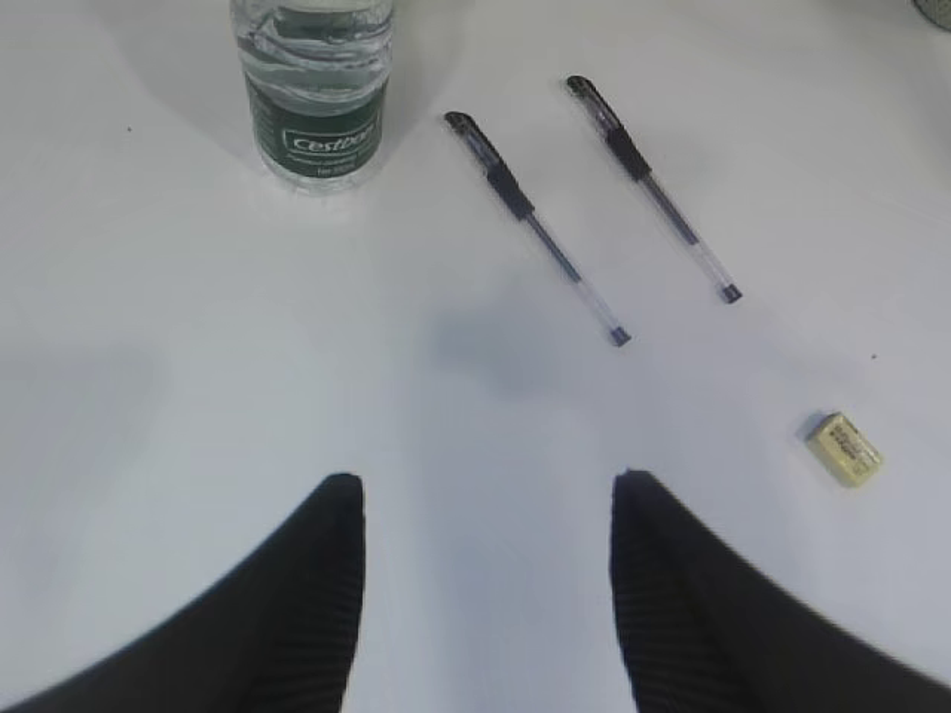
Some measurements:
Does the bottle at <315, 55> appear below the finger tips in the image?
nope
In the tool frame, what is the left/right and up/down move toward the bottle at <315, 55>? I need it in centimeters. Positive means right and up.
[-6.1, 7.1]
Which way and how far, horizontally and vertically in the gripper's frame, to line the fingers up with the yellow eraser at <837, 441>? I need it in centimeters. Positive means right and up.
[17.7, -11.1]
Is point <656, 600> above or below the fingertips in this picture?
below
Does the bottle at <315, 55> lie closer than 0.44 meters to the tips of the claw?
yep
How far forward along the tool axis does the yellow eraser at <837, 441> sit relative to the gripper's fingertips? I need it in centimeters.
22.5
